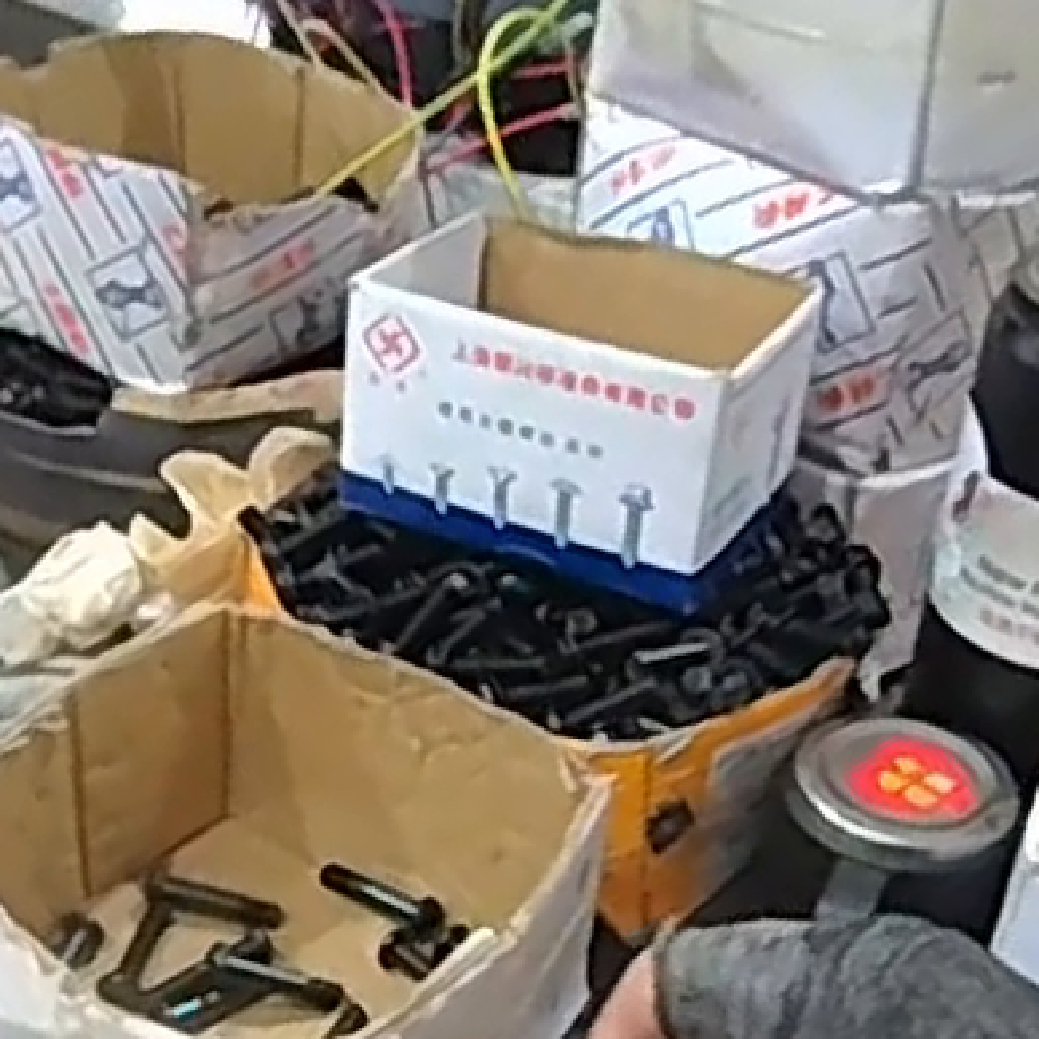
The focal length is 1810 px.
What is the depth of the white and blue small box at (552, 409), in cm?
53.1
